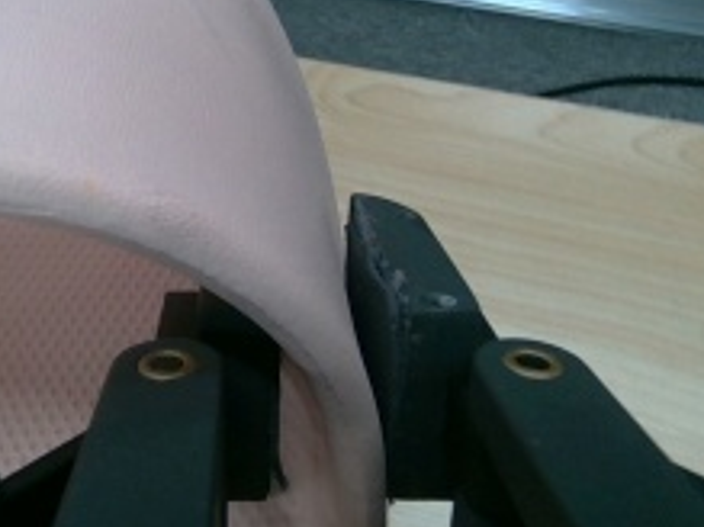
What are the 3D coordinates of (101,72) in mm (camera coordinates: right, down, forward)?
(-27, -21, 72)

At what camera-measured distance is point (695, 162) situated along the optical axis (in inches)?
13.45

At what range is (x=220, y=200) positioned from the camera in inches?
2.82

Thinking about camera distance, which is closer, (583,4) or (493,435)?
(493,435)

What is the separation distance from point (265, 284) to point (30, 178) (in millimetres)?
26

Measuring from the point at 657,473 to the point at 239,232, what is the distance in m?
0.04

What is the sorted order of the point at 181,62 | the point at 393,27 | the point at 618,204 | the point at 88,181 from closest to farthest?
the point at 88,181, the point at 181,62, the point at 618,204, the point at 393,27

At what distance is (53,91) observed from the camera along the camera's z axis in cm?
6.7

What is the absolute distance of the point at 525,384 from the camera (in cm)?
7.3

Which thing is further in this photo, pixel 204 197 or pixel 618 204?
pixel 618 204

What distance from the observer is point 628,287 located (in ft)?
1.04

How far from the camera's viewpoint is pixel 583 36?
117.9 centimetres

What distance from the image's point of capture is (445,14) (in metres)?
1.19

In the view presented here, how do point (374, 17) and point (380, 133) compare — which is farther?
point (374, 17)

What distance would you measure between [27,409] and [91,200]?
8.5 centimetres

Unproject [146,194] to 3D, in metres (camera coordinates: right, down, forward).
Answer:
(-0.020, -0.007, 0.065)

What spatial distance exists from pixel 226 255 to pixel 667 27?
4.235 ft

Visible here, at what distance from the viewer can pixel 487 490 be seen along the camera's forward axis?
0.07 m

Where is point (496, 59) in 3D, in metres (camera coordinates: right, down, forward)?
(0.230, -0.333, 1.158)

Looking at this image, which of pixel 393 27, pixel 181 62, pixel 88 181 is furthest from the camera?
pixel 393 27

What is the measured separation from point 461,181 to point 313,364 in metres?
0.27

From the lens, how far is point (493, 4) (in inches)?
47.15

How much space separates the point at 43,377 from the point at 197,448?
86 millimetres
